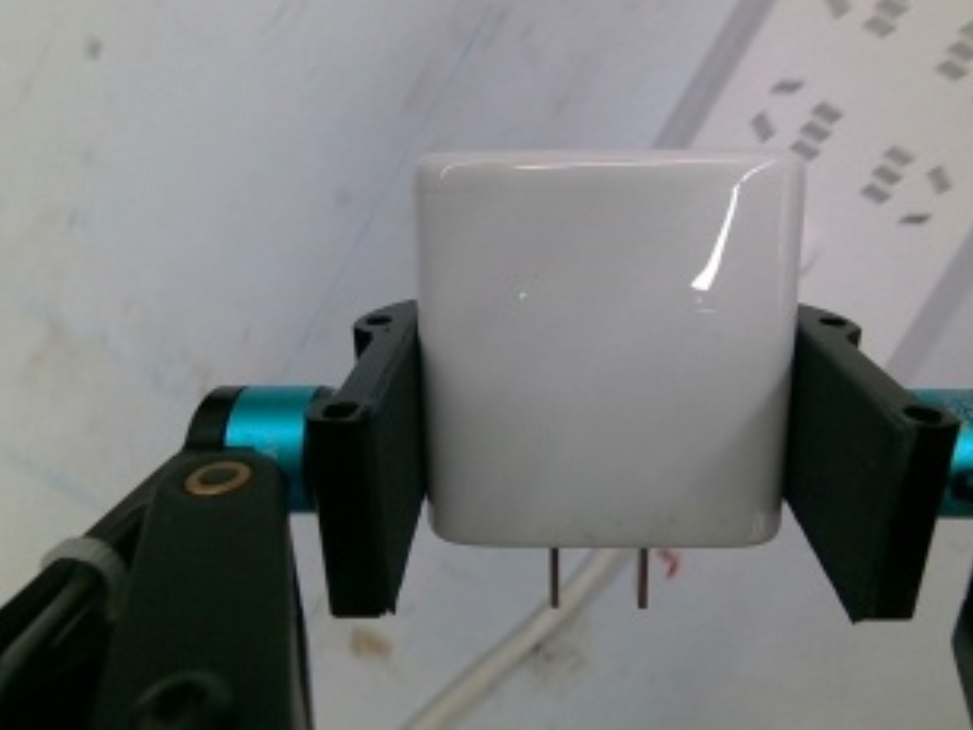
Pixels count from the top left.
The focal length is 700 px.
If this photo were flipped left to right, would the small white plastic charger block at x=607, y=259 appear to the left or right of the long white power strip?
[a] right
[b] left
a
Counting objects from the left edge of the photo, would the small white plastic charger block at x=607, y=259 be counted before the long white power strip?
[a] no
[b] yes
b
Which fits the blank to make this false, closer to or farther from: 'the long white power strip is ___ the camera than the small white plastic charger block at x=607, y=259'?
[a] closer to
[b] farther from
a
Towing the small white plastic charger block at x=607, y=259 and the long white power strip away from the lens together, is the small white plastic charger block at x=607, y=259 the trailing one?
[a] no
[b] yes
b
